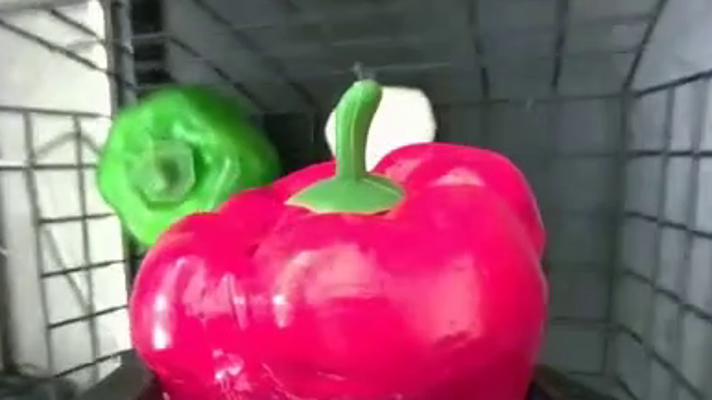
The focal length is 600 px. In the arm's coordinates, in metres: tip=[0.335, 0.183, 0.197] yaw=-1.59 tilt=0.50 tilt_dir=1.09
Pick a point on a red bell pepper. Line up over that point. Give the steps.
Red bell pepper: at (349, 351)
Where the gripper would land: (333, 377)
Error right in the picture ≈ 0.013 m
Error up in the picture ≈ 0.013 m
Picture right, in the arm's axes = (cos(yaw), sin(yaw)) = (cos(-1.59), sin(-1.59)) = (-0.019, -1.000)
Picture up, in the arm's axes = (-sin(yaw), cos(yaw)) = (1.000, -0.019)
Move = error right · picture right + error up · picture up = 0.013 · (-0.019, -1.000) + 0.013 · (1.000, -0.019) = (0.013, -0.013) m
New position = tip + move = (0.335, 0.183) + (0.013, -0.013) = (0.348, 0.170) m
Distance to move = √(0.013² + (-0.013)²) = 0.018 m
Lined up already (within 0.02 m)? 0.018 < 0.02, so yes
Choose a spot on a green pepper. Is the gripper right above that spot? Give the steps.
Green pepper: at (181, 155)
Where the gripper would land: (333, 377)
Error right in the picture ≈ -0.114 m
Error up in the picture ≈ 0.050 m
Picture right, in the arm's axes = (cos(yaw), sin(yaw)) = (cos(-1.59), sin(-1.59)) = (-0.019, -1.000)
Picture up, in the arm's axes = (-sin(yaw), cos(yaw)) = (1.000, -0.019)
Move = error right · picture right + error up · picture up = -0.114 · (-0.019, -1.000) + 0.050 · (1.000, -0.019) = (0.052, 0.113) m
New position = tip + move = (0.335, 0.183) + (0.052, 0.113) = (0.387, 0.296) m
Distance to move = √(0.052² + 0.113²) = 0.124 m
Lined up (within 0.02 m)? 0.124 ≥ 0.02, so no
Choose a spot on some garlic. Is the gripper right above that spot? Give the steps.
Garlic: at (399, 111)
Where the gripper would land: (333, 377)
Error right in the picture ≈ -0.030 m (measured parallel to the ground, though from here the point appears right of the landing spot)
Error up in the picture ≈ 0.067 m
Picture right, in the arm's axes = (cos(yaw), sin(yaw)) = (cos(-1.59), sin(-1.59)) = (-0.019, -1.000)
Picture up, in the arm's axes = (-sin(yaw), cos(yaw)) = (1.000, -0.019)
Move = error right · picture right + error up · picture up = -0.030 · (-0.019, -1.000) + 0.067 · (1.000, -0.019) = (0.068, 0.029) m
New position = tip + move = (0.335, 0.183) + (0.068, 0.029) = (0.403, 0.212) m
Distance to move = √(0.068² + 0.029²) = 0.074 m
Lined up (within 0.02 m)? 0.074 ≥ 0.02, so no
